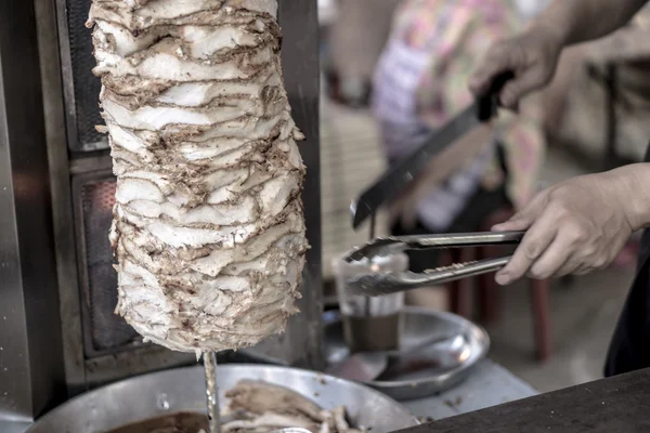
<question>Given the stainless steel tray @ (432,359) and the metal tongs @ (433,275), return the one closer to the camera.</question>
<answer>the metal tongs</answer>
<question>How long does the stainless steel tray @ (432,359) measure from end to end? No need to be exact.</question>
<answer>roughly 0.2 metres</answer>
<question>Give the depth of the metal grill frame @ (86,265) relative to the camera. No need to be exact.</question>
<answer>roughly 1.6 metres</answer>
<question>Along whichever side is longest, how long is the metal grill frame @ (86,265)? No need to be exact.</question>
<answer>roughly 0.2 metres</answer>
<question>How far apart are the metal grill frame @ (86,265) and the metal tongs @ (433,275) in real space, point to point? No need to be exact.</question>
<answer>roughly 0.4 metres</answer>
